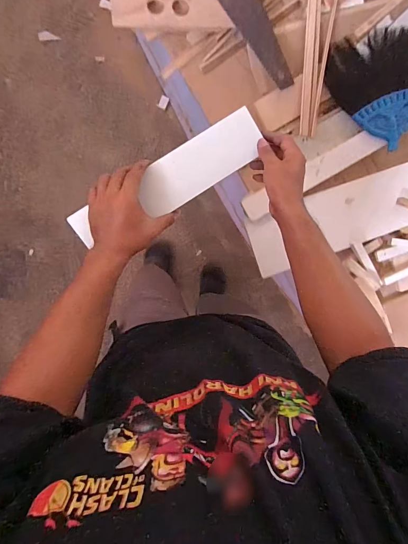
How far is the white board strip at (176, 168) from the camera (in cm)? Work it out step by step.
Edge pixels: (80, 239), (257, 127)
Physical size: about 33.9 cm
Apparent size = sqrt((257 - 80)^2 + (239 - 127)^2) = 209 px
Focal length: about 320 px
Depth = focal length * physical size / apparent size = 320 * 33.9 / 209 = 51.9 cm
